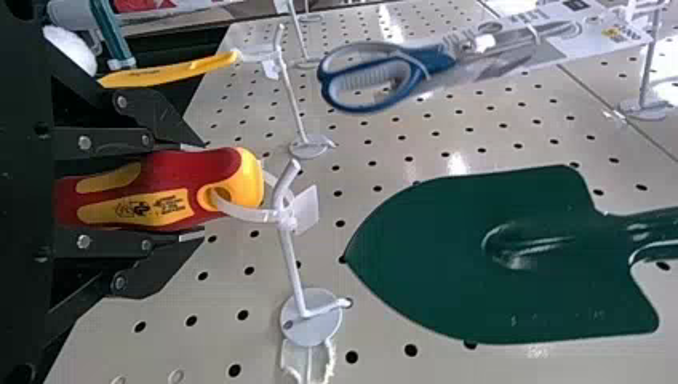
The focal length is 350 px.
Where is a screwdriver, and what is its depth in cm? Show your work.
Pixel: (171, 191)
Edges: (158, 151), (162, 229)
Size in the image = sqrt((162 - 158)**2 + (229 - 151)**2) = 78 px
Physical size ~ 2.8 cm
Distance from the camera = focal length * physical size / size in the image = 350 * 2.8 / 78 = 12.6 cm
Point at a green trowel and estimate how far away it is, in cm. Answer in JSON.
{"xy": [512, 256], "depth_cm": 11.4}
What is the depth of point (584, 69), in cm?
35.5
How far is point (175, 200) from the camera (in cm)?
12.0
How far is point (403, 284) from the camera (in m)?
0.10
